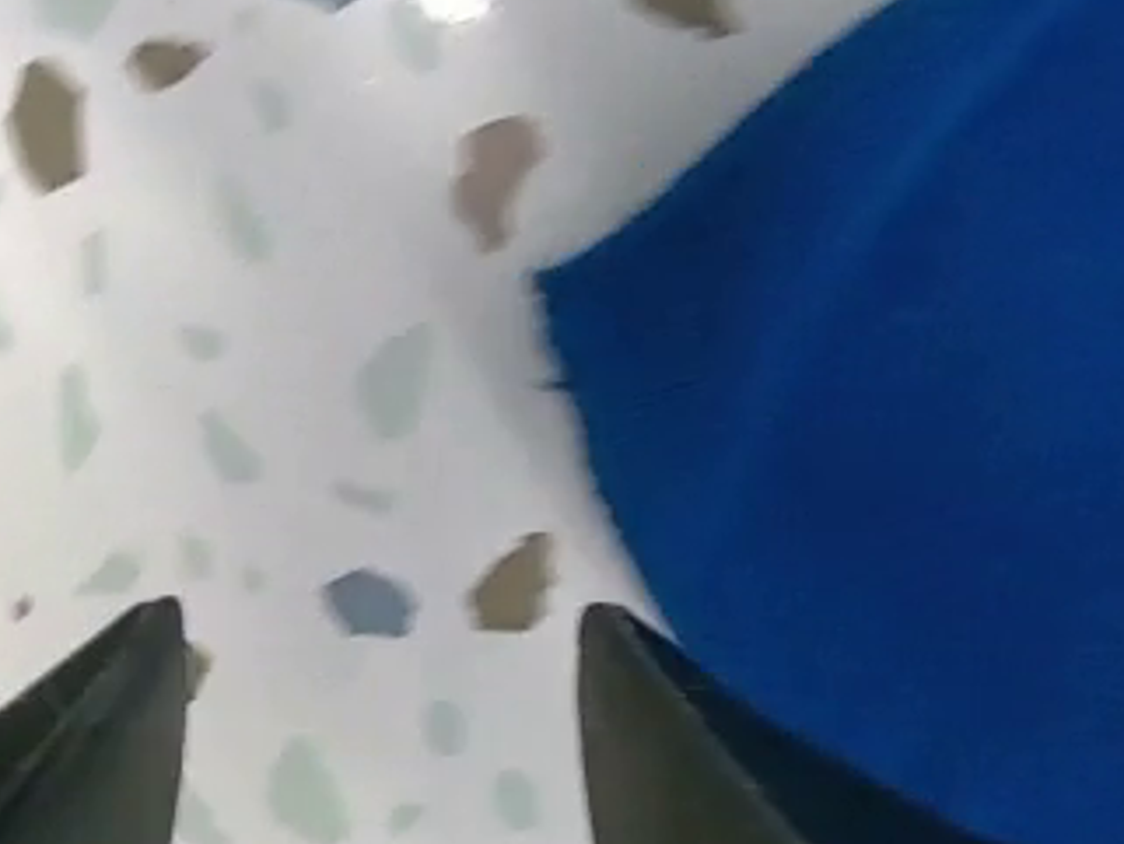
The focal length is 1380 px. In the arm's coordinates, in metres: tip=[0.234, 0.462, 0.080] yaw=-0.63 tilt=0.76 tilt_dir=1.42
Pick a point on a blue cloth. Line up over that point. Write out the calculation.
Blue cloth: pixel (1031, 393)
Spot straight below the gripper: (562, 500)
Gap right in the image ~ 0.063 m
Gap up in the image ~ 0.021 m
Image right, in the arm's axes = (cos(yaw), sin(yaw)) = (cos(-0.63), sin(-0.63)) = (0.808, -0.589)
Image up, in the arm's axes = (-sin(yaw), cos(yaw)) = (0.589, 0.808)
Move = gap right * image right + gap up * image up = 0.063 * (0.808, -0.589) + 0.021 * (0.589, 0.808) = (0.063, -0.020) m
Target = tip + move = (0.234, 0.462) + (0.063, -0.020) = (0.297, 0.442) m
Distance to move = sqrt(0.063**2 + (-0.020)**2) = 0.066 m
Lined up before the move (within 0.02 m)? 0.066 >= 0.02, so no
